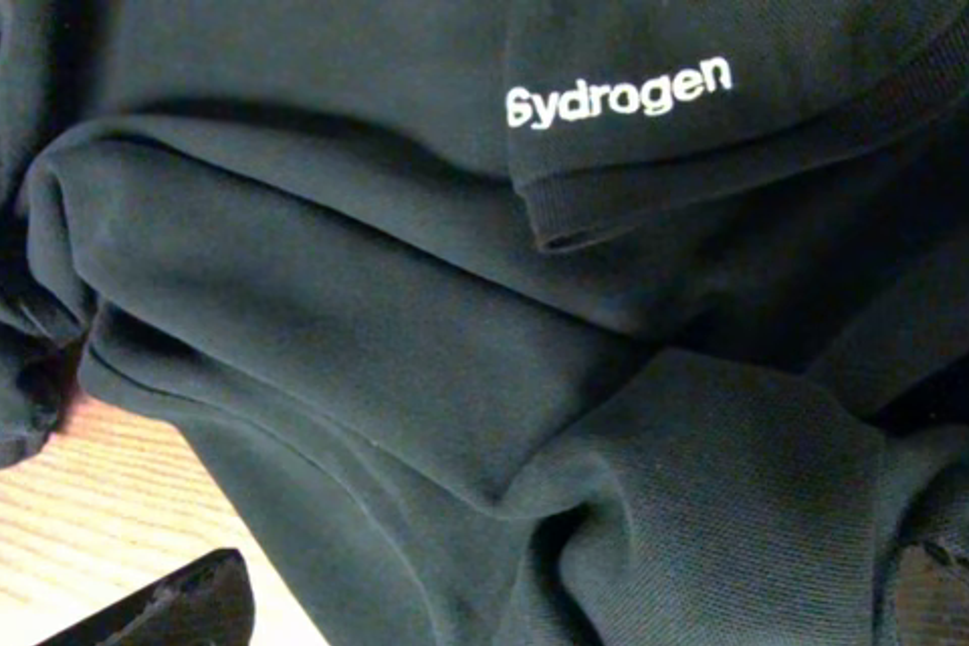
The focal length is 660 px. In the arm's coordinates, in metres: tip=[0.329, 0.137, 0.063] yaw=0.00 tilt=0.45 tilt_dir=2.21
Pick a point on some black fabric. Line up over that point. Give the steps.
Black fabric: pixel (584, 463)
Spot straight below the gripper: (616, 526)
Error right in the picture ≈ -0.007 m
Error up in the picture ≈ 0.011 m
Picture right, in the arm's axes = (cos(yaw), sin(yaw)) = (cos(0.00), sin(0.00)) = (1.000, 0.000)
Picture up, in the arm's axes = (-sin(yaw), cos(yaw)) = (0.000, 1.000)
Move = error right × picture right + error up × picture up = -0.007 × (1.000, 0.000) + 0.011 × (0.000, 1.000) = (-0.007, 0.011) m
New position = tip + move = (0.329, 0.137) + (-0.007, 0.011) = (0.322, 0.148) m
Distance to move = √((-0.007)² + 0.011²) = 0.013 m
Lined up before the move (within 0.02 m)? 0.013 < 0.02, so yes
